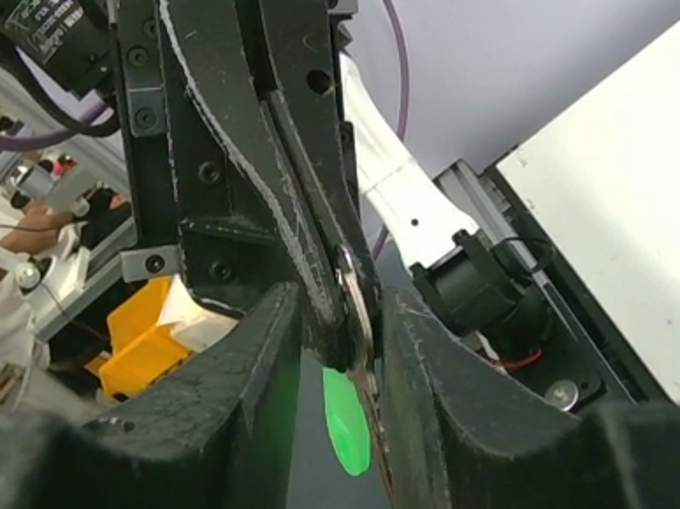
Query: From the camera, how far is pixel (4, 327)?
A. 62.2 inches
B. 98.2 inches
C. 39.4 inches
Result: A. 62.2 inches
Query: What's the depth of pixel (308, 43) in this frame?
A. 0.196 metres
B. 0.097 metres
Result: A. 0.196 metres
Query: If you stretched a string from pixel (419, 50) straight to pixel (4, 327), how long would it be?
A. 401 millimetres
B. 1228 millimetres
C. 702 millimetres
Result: B. 1228 millimetres
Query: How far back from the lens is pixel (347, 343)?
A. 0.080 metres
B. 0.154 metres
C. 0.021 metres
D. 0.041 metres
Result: B. 0.154 metres
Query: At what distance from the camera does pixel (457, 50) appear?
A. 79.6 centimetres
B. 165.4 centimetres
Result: A. 79.6 centimetres
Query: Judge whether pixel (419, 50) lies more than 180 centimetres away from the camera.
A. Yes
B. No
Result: B. No
